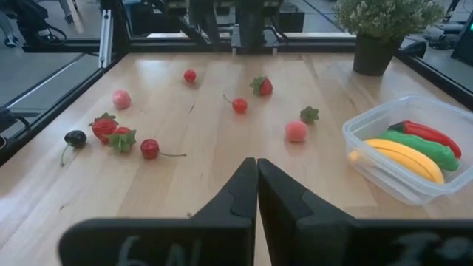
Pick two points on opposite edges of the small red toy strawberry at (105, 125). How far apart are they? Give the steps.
Actual span ≈ 4.1 cm
Endpoints: (96, 136), (115, 116)
Span in the image = √((115 - 96)² + (136 - 116)²) = 28 px
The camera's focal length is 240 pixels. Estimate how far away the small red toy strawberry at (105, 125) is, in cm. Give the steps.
Depth = focal length · actual span / span in the image = 240 · 4.1 / 28 = 35.1 cm
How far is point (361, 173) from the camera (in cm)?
29.7
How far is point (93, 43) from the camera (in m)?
0.691
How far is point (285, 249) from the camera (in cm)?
6.8
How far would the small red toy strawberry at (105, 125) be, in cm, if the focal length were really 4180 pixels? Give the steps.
Depth = focal length · actual span / span in the image = 4180 · 4.1 / 28 = 612.1 cm
